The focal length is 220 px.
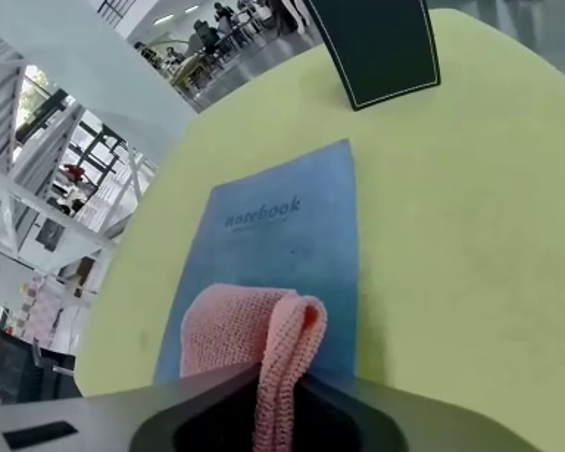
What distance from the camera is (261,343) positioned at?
105 millimetres

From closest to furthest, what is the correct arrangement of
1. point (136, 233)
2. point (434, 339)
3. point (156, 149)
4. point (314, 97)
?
point (434, 339), point (314, 97), point (136, 233), point (156, 149)

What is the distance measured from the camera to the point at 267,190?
0.611 feet

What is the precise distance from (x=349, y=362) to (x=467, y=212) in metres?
0.102

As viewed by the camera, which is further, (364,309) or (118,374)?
(118,374)

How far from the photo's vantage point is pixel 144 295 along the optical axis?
0.224 metres

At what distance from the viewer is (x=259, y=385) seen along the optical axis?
0.078m

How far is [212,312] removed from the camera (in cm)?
11.4

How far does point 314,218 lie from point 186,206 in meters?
0.198

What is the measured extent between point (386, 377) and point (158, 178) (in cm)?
47.9

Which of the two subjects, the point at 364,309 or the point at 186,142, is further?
the point at 186,142

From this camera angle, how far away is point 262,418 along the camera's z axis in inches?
2.80

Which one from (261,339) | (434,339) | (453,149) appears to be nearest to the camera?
(434,339)

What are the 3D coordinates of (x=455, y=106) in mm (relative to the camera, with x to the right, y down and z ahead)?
(136, -99, 145)

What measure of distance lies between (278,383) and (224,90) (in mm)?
2778

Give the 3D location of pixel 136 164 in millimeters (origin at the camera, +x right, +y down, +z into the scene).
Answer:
(-698, -314, 956)

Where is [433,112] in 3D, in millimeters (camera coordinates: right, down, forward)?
(120, -94, 154)

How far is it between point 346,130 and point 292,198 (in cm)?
8.8

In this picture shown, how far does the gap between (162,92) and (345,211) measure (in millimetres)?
1092

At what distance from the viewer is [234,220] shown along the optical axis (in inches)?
7.42

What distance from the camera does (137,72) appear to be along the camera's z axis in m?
0.757

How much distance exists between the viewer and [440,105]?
0.154 meters
